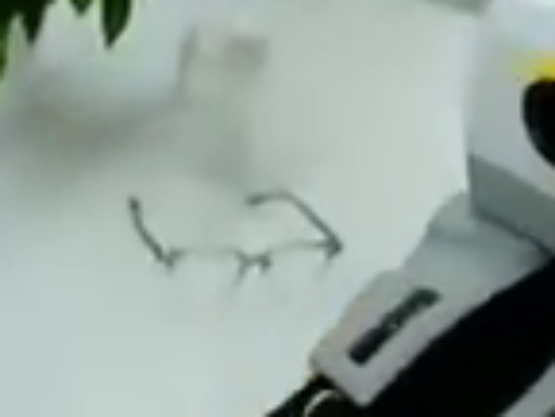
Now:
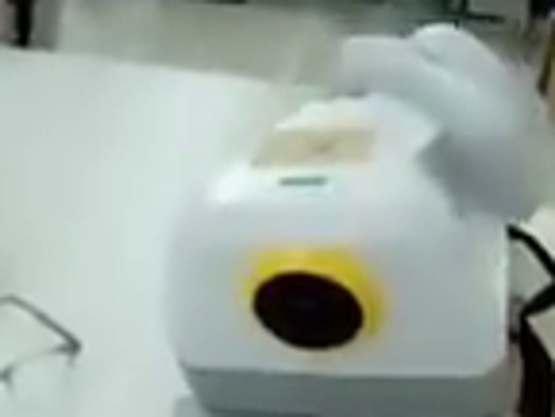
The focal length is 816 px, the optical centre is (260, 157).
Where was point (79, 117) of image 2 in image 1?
[378, 45]
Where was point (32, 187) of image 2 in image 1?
[323, 100]
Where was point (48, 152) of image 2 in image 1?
[343, 71]
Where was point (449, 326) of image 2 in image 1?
out of view
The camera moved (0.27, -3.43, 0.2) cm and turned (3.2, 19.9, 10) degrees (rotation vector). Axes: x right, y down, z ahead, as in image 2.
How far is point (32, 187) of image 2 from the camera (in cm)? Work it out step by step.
In image 1: (323, 100)
Lens distortion: too large to triangulate
Estimated depth ≈ 98.3 cm
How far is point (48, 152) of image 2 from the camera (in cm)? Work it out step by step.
In image 1: (343, 71)
Lens distortion: small
Without the rotation = (343, 71) rotated by (-3.2, -19.9, -10) degrees = (44, 127)
Disparity in y = 127 - 152 = -25 px
Pixels from centre = 127 - 157 = -30 px
Depth = (focal length × move down - pixels from centre × move ahead) / disparity = (816 × (-3.43) - (-30) × 0.2) / (-25) = (-2798.88 - (-6)) / (-25) = -2792.88 / (-25) = 111.7 cm
